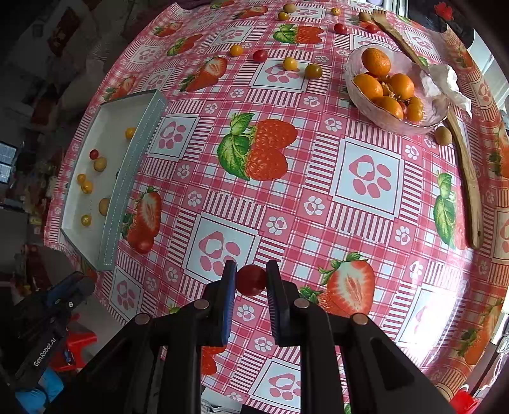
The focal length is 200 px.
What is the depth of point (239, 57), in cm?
23.5
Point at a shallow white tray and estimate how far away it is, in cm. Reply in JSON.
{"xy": [140, 110], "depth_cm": 27.6}
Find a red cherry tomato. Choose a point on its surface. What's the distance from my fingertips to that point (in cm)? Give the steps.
Where the fingertips would meet: pixel (251, 271), depth ≈ 12.9 cm
Red cherry tomato: pixel (251, 278), depth ≈ 11.2 cm
Ahead = object depth - fingertip depth = 11.2 - 12.9 = -1.7 cm
Right of the fingertips ≈ 0.0 cm
Down from the fingertips ≈ -0.1 cm
Distance = sqrt(ahead^2 + right^2 + down^2) = sqrt((-1.7)^2 + 0.0^2 + (-0.1)^2) = 1.7 cm
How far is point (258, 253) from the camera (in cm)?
18.9
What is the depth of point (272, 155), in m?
0.198
